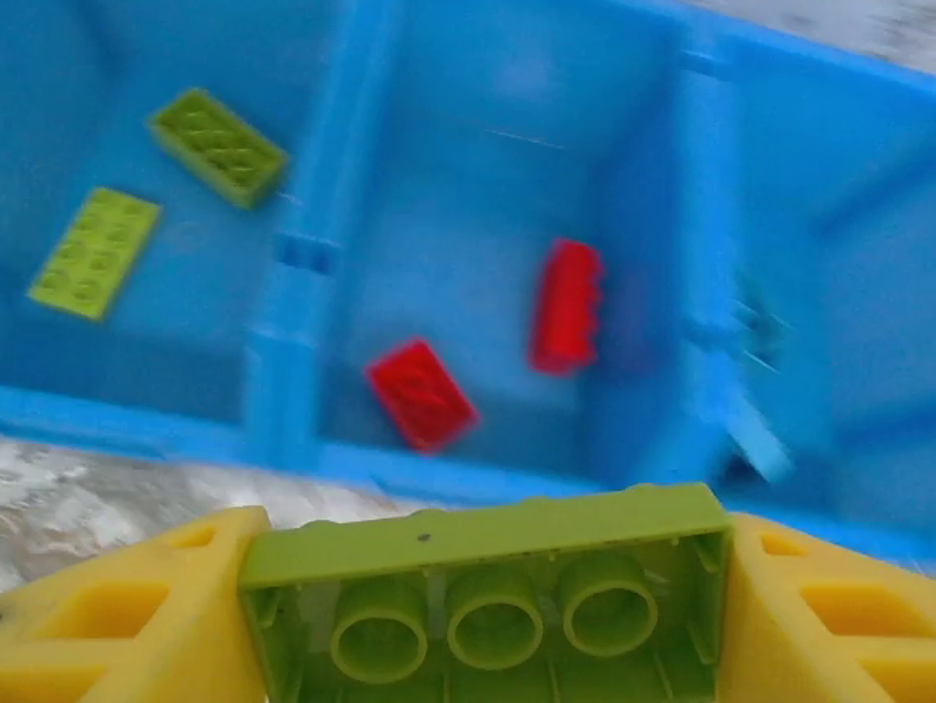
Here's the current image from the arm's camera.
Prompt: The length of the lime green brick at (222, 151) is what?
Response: 68 mm

